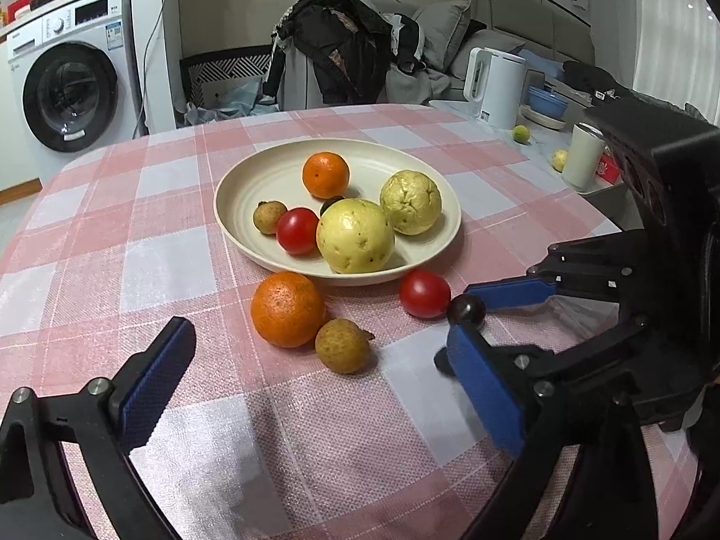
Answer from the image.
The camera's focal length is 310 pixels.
### How wide is the large orange near column 287, row 310, for grasping purposes in inches?
1.5 inches.

### Between the plate near column 270, row 174 and the small dark fruit near column 465, row 308, what's closest to the camera?
The small dark fruit.

### Need to know the nearer one: the white kettle or the large orange near column 287, row 310.
The large orange.

